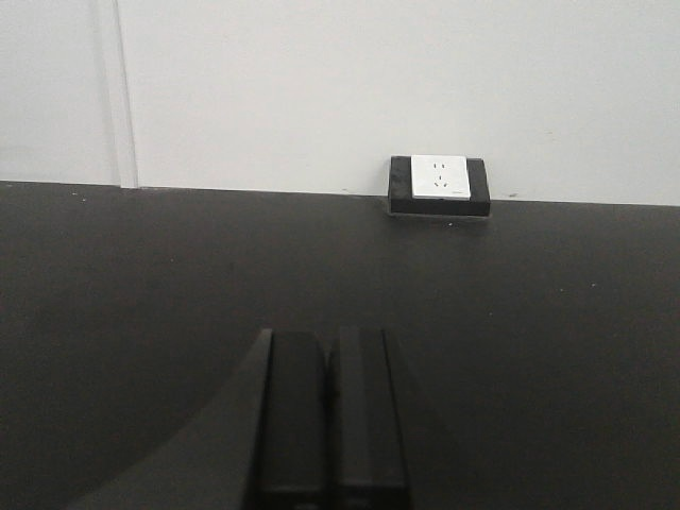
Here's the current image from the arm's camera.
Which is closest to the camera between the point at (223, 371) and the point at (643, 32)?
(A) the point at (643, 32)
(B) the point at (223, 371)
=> B
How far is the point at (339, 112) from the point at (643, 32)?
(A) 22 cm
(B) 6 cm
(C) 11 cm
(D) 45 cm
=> D
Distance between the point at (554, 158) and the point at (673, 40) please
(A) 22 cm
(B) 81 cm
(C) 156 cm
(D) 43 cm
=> A
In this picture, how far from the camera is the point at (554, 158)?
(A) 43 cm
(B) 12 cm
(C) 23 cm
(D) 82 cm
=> D
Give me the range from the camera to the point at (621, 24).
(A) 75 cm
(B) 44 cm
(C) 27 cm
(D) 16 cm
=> A
